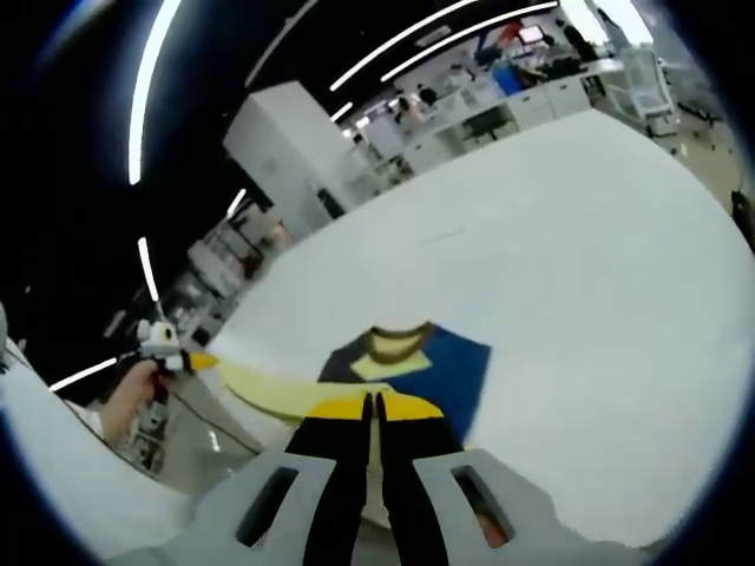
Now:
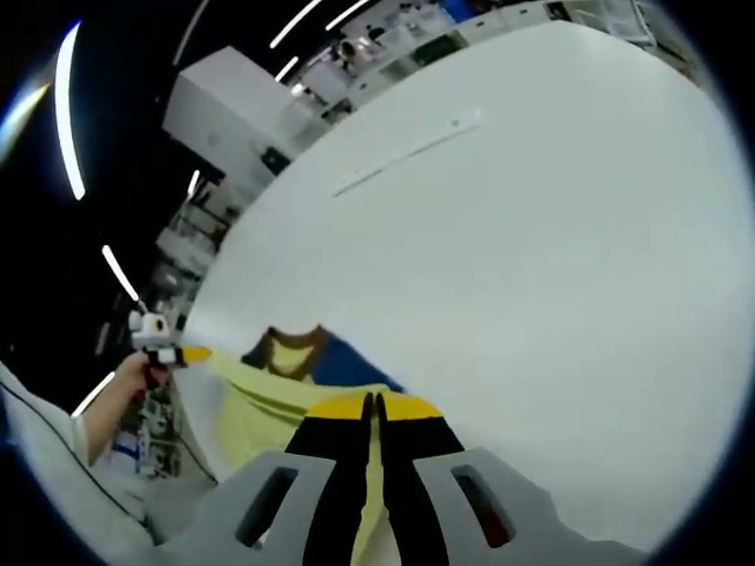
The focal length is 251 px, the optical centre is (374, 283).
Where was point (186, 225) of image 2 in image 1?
[219, 243]
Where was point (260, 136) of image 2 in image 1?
[316, 175]
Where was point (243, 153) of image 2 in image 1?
[296, 188]
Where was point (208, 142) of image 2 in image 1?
[264, 168]
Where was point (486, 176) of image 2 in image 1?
[532, 244]
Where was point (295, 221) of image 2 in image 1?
[378, 257]
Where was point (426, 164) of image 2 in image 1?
[494, 233]
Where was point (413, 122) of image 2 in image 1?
[481, 198]
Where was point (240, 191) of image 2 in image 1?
[284, 224]
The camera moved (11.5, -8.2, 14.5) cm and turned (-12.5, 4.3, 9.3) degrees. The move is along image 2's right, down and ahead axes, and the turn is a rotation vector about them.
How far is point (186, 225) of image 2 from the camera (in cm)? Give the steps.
In image 1: (219, 243)
Lens distortion: too large to triangulate
Depth ≈ 432.3 cm
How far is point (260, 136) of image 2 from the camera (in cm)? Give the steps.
In image 1: (316, 175)
Lens distortion: too large to triangulate
Depth ≈ 220.8 cm
